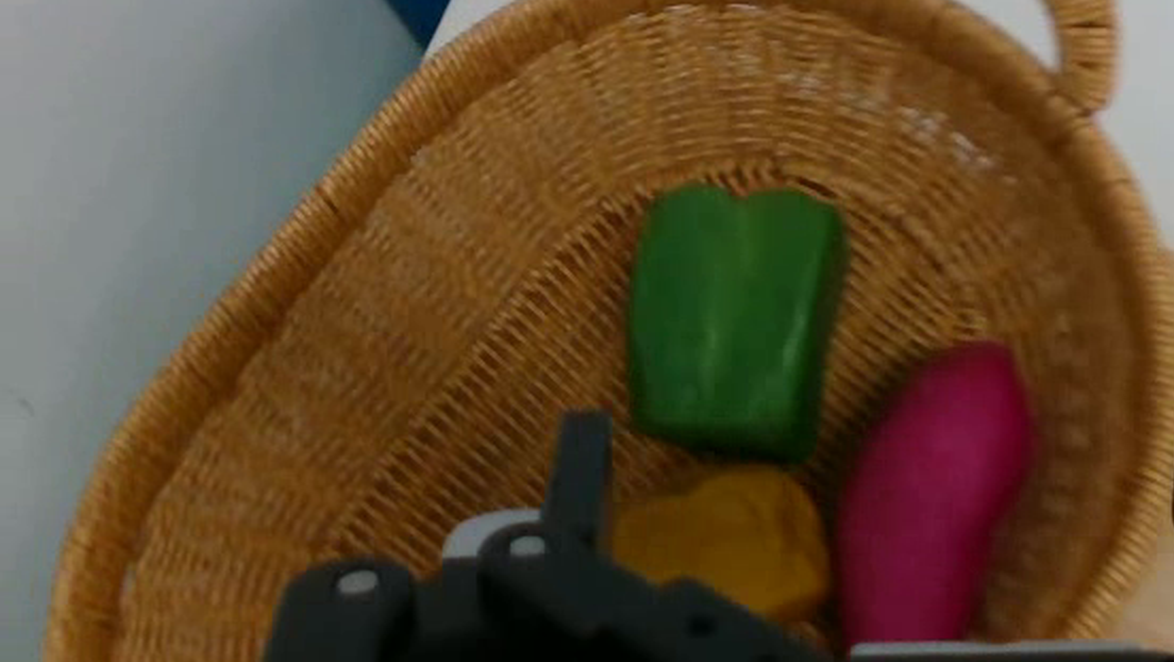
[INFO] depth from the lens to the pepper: 38 cm
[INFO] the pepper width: 6 cm
